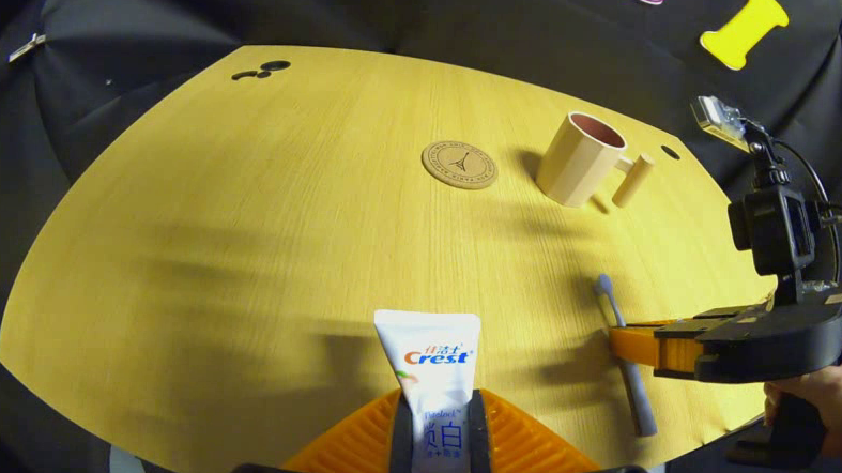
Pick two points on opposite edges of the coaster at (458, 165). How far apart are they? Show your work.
Physical size ~ 9.2 cm
Edges: (422, 156), (498, 173)
Size in the image = sqrt((498 - 422)**2 + (173 - 156)**2) = 78 px
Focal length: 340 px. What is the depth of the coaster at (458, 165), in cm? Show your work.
Depth = focal length * physical size / size in the image = 340 * 9.2 / 78 = 40.1 cm
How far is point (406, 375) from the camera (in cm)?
11.5
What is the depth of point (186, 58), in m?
0.436
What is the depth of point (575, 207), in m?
0.394
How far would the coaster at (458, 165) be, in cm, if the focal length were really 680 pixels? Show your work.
Depth = focal length * physical size / size in the image = 680 * 9.2 / 78 = 80.2 cm
